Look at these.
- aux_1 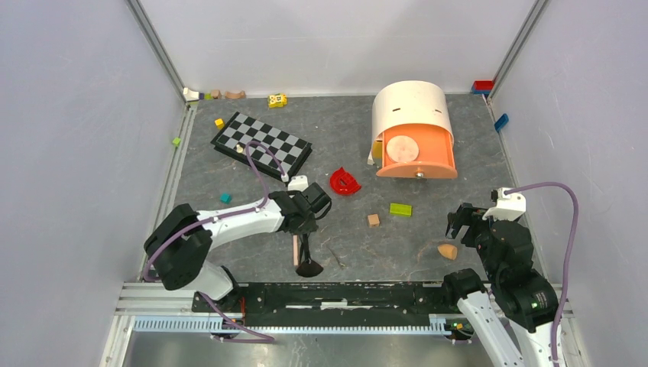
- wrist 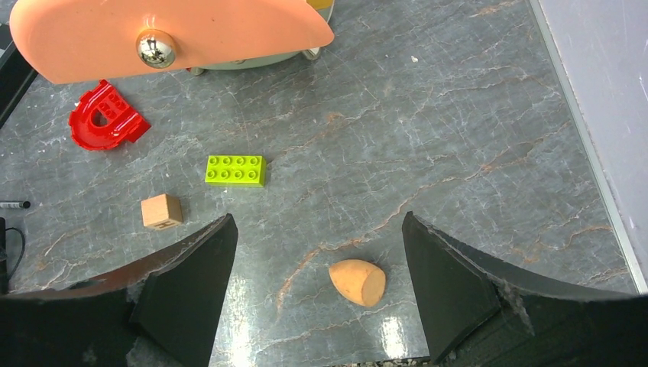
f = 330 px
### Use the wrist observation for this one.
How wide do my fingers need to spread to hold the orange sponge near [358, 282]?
0.039 m

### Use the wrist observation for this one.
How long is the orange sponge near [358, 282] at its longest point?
0.056 m

